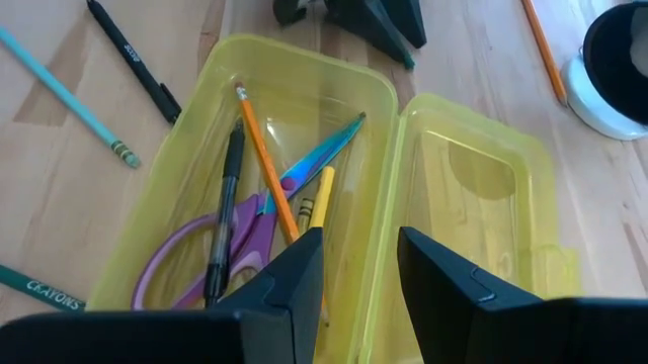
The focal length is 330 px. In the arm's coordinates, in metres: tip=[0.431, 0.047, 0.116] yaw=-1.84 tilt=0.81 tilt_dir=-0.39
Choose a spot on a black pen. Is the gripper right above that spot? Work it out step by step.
Black pen: pixel (225, 203)
Spot straight below the gripper: (322, 287)
Gap right in the image ≈ -0.068 m
Gap up in the image ≈ 0.050 m
Image right, in the arm's axes = (cos(yaw), sin(yaw)) = (cos(-1.84), sin(-1.84)) = (-0.266, -0.964)
Image up, in the arm's axes = (-sin(yaw), cos(yaw)) = (0.964, -0.266)
Move = gap right · image right + gap up · image up = -0.068 · (-0.266, -0.964) + 0.050 · (0.964, -0.266) = (0.066, 0.052) m
Goal = tip + move = (0.431, 0.047) + (0.066, 0.052) = (0.497, 0.099) m
Length of the move = √(0.066² + 0.052²) = 0.084 m
Lined up (within 0.02 m)? 0.084 ≥ 0.02, so no
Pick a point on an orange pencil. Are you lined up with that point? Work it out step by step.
Orange pencil: pixel (268, 172)
Spot straight below the gripper: (322, 287)
Gap right in the image ≈ -0.040 m
Gap up in the image ≈ 0.075 m
Image right, in the arm's axes = (cos(yaw), sin(yaw)) = (cos(-1.84), sin(-1.84)) = (-0.266, -0.964)
Image up, in the arm's axes = (-sin(yaw), cos(yaw)) = (0.964, -0.266)
Move = gap right · image right + gap up · image up = -0.040 · (-0.266, -0.964) + 0.075 · (0.964, -0.266) = (0.083, 0.019) m
Goal = tip + move = (0.431, 0.047) + (0.083, 0.019) = (0.514, 0.066) m
Length of the move = √(0.083² + 0.019²) = 0.085 m
Lined up (within 0.02 m)? 0.085 ≥ 0.02, so no
